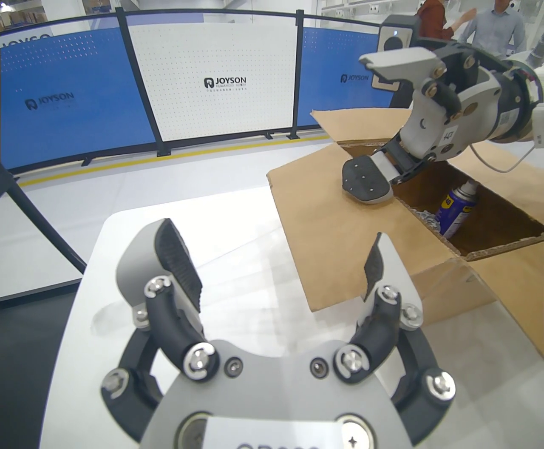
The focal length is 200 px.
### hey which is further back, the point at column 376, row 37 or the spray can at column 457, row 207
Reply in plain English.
It would be the point at column 376, row 37.

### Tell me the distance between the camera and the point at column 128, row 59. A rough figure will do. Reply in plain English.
1.5 metres.

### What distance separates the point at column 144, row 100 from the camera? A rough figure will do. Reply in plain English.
Approximately 1.8 metres.

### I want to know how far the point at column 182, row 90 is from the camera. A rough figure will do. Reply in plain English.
Maybe 1.8 metres.

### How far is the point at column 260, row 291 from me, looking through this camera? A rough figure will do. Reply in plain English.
Around 0.3 metres.

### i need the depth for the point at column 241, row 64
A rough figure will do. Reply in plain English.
1.9 metres or so.

